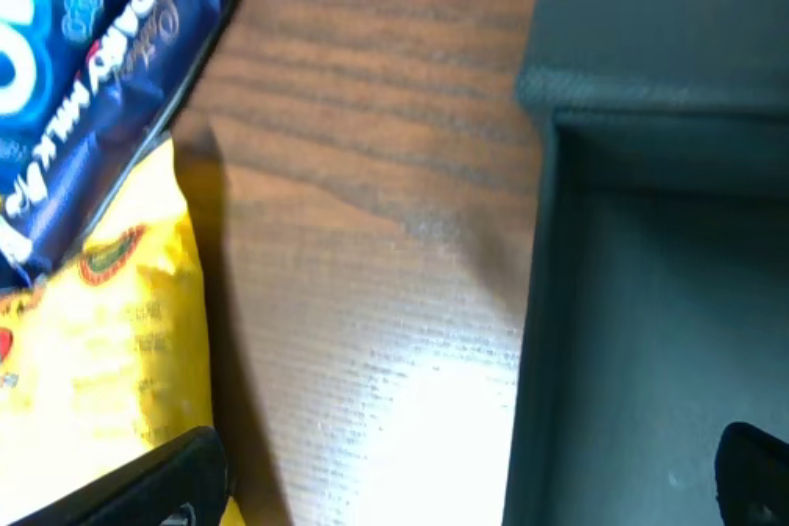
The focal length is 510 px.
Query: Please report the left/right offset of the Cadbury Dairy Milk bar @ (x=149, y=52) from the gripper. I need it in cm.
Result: Left by 10.7 centimeters
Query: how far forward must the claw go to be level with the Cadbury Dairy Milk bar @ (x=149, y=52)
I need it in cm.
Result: 11.5 centimeters
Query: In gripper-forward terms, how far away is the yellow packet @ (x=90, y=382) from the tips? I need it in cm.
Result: 6.3 centimeters
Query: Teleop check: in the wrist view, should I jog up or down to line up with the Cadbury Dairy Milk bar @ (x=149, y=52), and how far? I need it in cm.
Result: Up by 7.0 centimeters
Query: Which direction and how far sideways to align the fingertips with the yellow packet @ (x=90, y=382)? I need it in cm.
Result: Left by 12.2 centimeters
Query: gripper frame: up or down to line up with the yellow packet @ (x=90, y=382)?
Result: Down
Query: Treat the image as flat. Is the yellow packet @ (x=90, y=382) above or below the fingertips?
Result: Above
